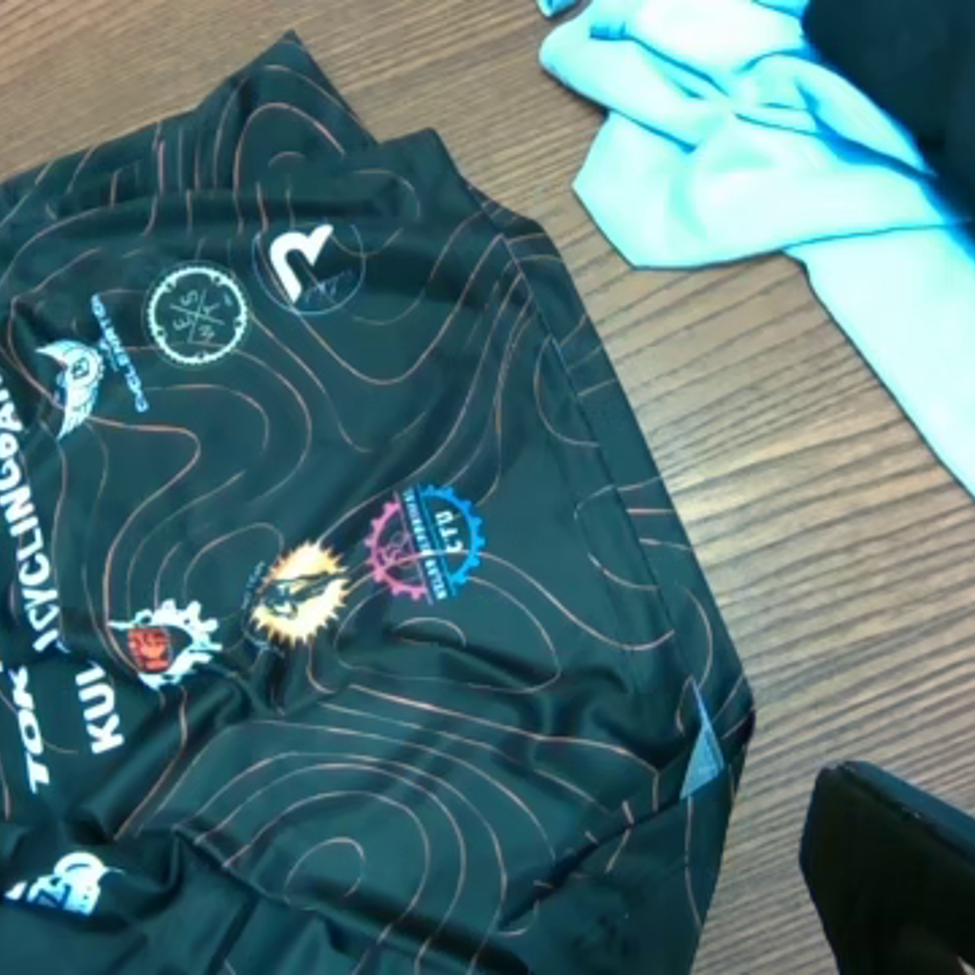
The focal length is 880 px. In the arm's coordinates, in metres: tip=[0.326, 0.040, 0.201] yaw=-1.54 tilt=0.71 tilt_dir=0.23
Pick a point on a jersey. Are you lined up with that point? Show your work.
Jersey: pixel (136, 502)
Spot straight below the gripper: (500, 751)
Error right in the picture ≈ -0.139 m
Error up in the picture ≈ 0.090 m
Picture right, in the arm's axes = (cos(yaw), sin(yaw)) = (cos(-1.54), sin(-1.54)) = (0.031, -1.000)
Picture up, in the arm's axes = (-sin(yaw), cos(yaw)) = (1.000, 0.031)
Move = error right * picture right + error up * picture up = -0.139 * (0.031, -1.000) + 0.090 * (1.000, 0.031) = (0.086, 0.142) m
Target = tip + move = (0.326, 0.040) + (0.086, 0.142) = (0.412, 0.182) m
Length of the move = sqrt(0.086^2 + 0.142^2) = 0.166 m
Lined up (within 0.02 m)? 0.166 >= 0.02, so no
